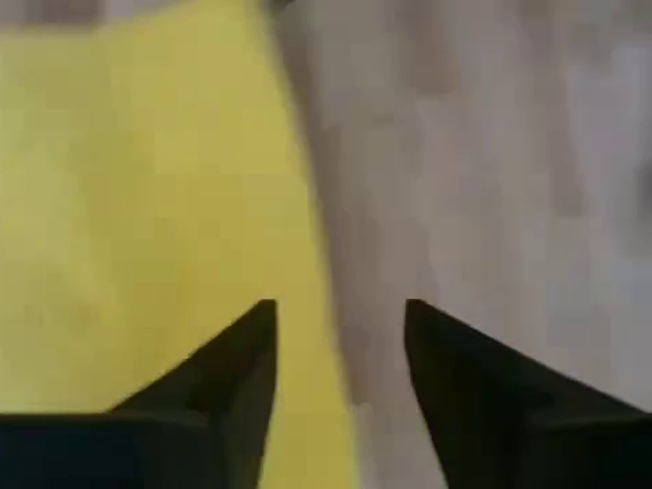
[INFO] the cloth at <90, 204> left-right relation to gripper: left
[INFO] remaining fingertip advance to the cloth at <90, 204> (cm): 7.4
